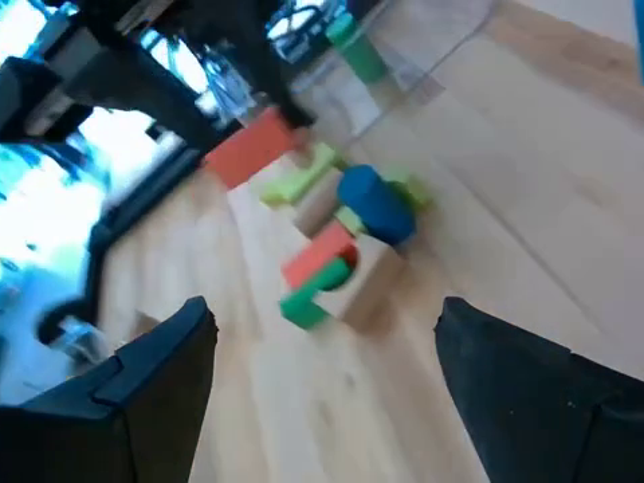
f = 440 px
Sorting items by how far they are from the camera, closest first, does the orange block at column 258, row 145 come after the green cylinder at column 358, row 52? No.
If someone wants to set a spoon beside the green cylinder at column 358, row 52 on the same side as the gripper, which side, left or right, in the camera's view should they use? Left.
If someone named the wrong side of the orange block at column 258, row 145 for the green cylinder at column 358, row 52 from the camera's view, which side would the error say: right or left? Left.
